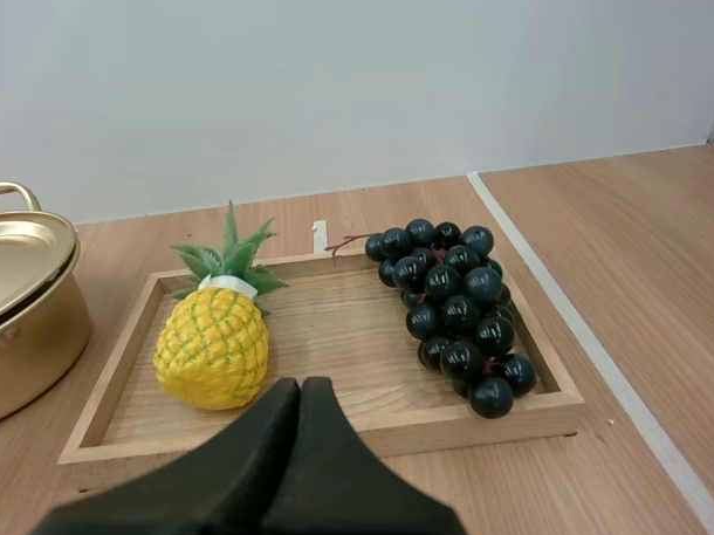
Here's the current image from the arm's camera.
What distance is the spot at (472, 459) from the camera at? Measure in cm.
22.6
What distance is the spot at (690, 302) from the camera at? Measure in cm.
30.1
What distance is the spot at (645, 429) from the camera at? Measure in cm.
23.0
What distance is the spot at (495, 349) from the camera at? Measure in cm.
22.4
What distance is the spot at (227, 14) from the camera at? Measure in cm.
38.2
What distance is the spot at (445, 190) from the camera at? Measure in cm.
46.4
